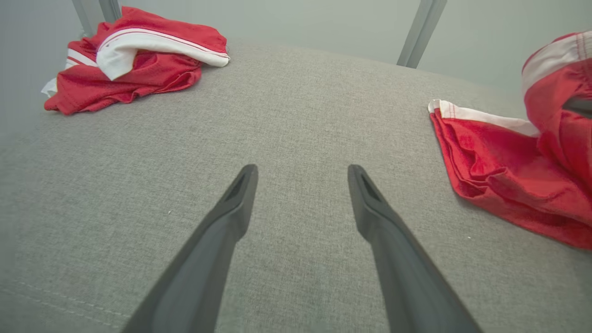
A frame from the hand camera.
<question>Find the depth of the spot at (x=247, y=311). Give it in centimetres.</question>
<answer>13.6 centimetres</answer>
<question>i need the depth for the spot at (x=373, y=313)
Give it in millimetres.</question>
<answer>140 millimetres</answer>
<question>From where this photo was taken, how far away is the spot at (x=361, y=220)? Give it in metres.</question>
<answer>0.084 metres</answer>
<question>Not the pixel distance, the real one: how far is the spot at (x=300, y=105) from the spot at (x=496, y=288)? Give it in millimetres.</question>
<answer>236 millimetres</answer>
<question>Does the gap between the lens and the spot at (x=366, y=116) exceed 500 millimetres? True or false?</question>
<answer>false</answer>
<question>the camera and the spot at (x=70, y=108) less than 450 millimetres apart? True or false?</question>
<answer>true</answer>
